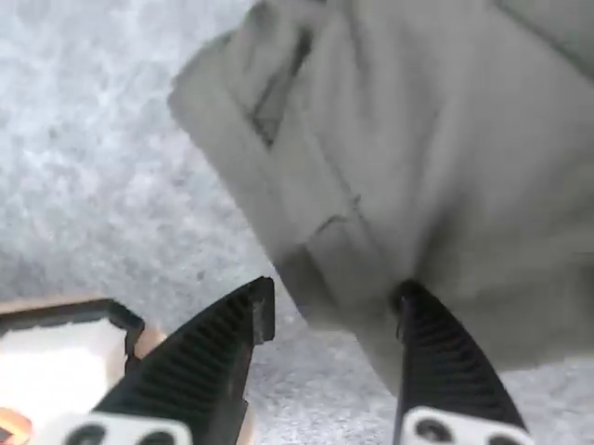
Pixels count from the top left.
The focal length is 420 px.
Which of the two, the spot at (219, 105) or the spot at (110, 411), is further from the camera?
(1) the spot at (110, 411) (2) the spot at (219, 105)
(2)
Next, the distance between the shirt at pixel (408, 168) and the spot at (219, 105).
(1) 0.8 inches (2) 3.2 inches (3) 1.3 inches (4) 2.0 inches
(4)
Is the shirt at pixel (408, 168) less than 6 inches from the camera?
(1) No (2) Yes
(2)
